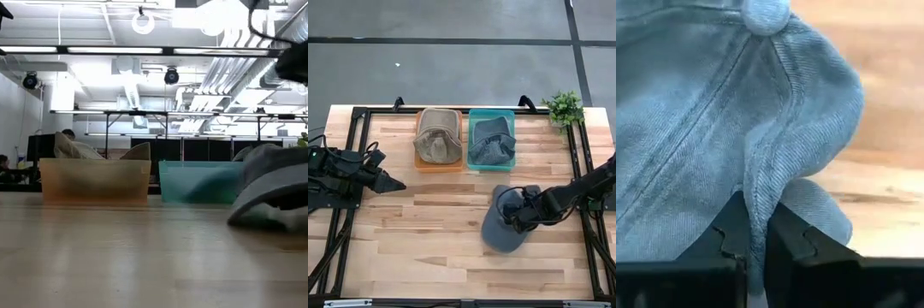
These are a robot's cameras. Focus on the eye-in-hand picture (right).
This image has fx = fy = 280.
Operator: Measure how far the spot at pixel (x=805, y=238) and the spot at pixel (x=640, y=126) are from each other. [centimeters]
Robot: approximately 9.2 cm
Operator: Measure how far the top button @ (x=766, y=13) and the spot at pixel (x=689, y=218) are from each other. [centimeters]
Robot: approximately 9.1 cm
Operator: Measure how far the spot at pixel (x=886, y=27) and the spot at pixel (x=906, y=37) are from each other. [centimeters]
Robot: approximately 1.1 cm
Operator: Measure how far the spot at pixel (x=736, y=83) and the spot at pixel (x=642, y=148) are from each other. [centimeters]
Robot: approximately 5.2 cm
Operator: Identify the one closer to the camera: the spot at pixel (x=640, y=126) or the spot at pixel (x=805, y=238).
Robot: the spot at pixel (x=805, y=238)
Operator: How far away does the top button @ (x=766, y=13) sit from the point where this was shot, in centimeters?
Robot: approximately 10.8 cm
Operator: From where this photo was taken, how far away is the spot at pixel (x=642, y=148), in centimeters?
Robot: approximately 12.2 cm
